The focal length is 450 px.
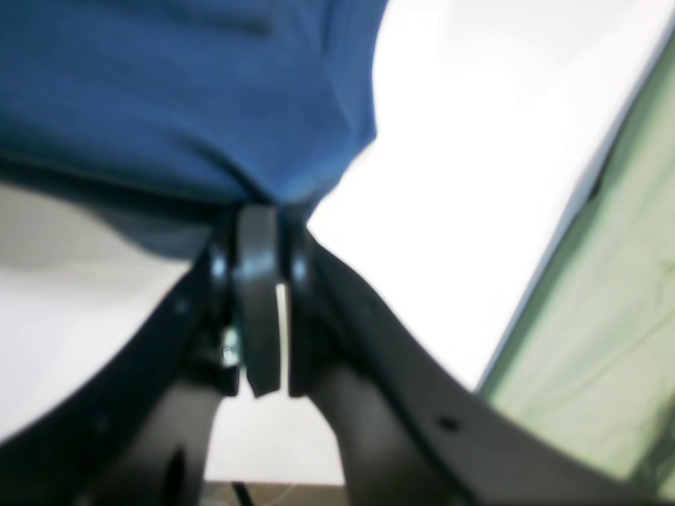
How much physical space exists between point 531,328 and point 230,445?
0.22m

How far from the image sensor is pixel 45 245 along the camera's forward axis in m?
0.16

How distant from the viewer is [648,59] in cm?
31.7

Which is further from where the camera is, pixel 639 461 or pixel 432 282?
pixel 639 461

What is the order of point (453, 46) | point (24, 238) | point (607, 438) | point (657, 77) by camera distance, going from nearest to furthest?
point (24, 238) → point (453, 46) → point (657, 77) → point (607, 438)

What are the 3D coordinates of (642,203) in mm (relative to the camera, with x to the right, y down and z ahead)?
(212, -34, 350)

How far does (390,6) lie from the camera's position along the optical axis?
0.678 feet

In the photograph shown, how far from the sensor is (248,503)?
2.244 ft

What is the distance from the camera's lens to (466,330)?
0.30m

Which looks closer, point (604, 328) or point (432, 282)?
point (432, 282)

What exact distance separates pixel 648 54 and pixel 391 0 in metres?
0.20

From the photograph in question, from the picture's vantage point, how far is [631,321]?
403 millimetres

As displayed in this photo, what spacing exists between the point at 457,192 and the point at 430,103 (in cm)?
5.3

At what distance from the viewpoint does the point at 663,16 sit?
1.023 feet

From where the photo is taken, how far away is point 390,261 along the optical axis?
25.3cm

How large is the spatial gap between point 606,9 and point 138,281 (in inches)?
11.60

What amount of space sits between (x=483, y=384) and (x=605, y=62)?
8.54 inches

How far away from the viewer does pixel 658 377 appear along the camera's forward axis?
1.515 ft

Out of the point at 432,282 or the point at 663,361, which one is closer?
the point at 432,282

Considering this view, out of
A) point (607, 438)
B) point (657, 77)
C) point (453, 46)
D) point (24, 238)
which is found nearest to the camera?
point (24, 238)

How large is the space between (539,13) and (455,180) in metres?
0.09

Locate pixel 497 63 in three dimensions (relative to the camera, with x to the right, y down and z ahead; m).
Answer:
(0.081, -0.098, 0.251)

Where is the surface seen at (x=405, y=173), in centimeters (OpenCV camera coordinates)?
(3.4, -4.1, 24.0)
